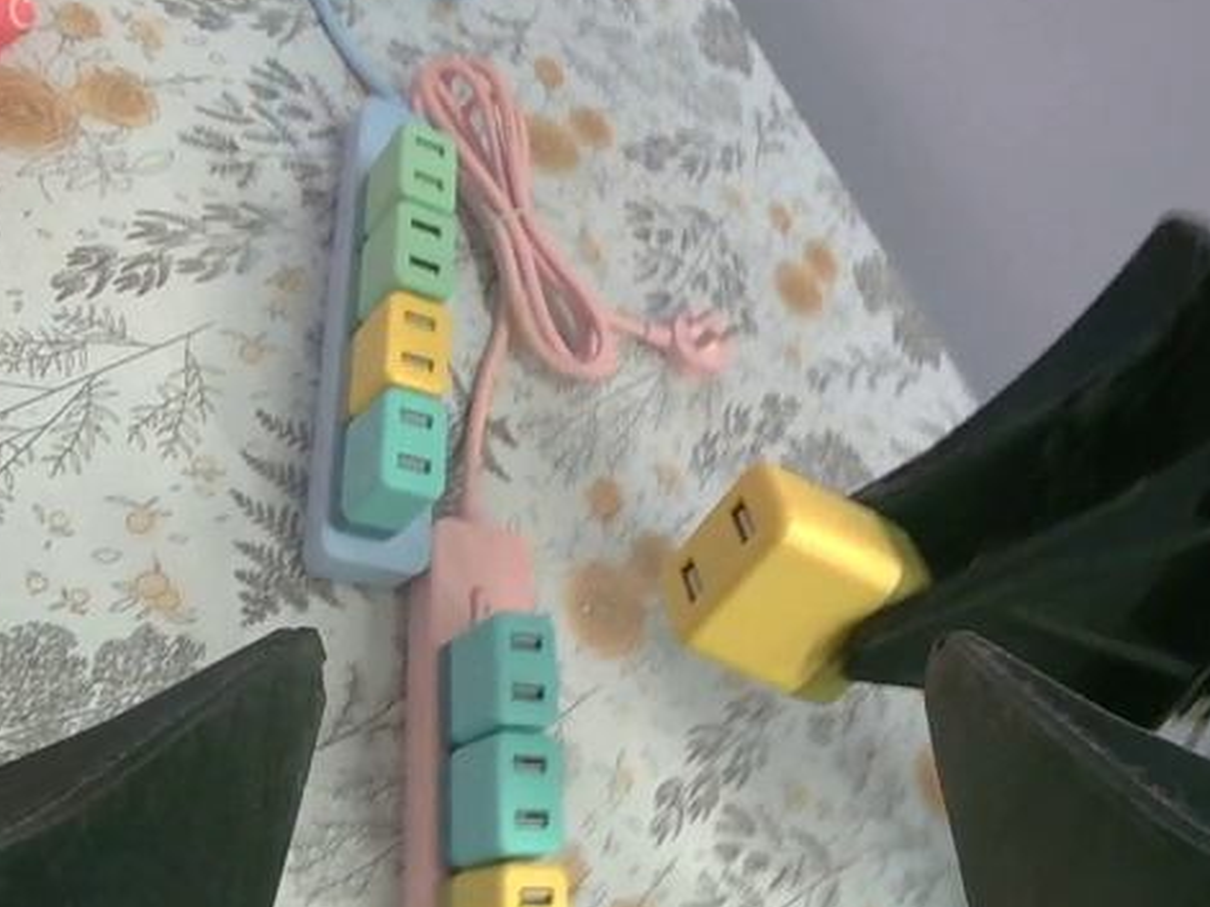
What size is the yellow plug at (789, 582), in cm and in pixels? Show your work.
True size: about 4.4 cm
Edge pixels: (724, 663), (855, 502)
Size in pixels = sqrt((855 - 724)^2 + (663 - 502)^2) = 208 px
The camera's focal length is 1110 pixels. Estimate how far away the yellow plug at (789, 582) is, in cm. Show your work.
Depth = focal length * true size / size in pixels = 1110 * 4.4 / 208 = 23.5 cm
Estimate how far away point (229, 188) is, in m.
0.475
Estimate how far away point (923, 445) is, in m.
0.706
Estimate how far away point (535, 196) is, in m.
0.584
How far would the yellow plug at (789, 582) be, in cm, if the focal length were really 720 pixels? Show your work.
Depth = focal length * true size / size in pixels = 720 * 4.4 / 208 = 15.2 cm
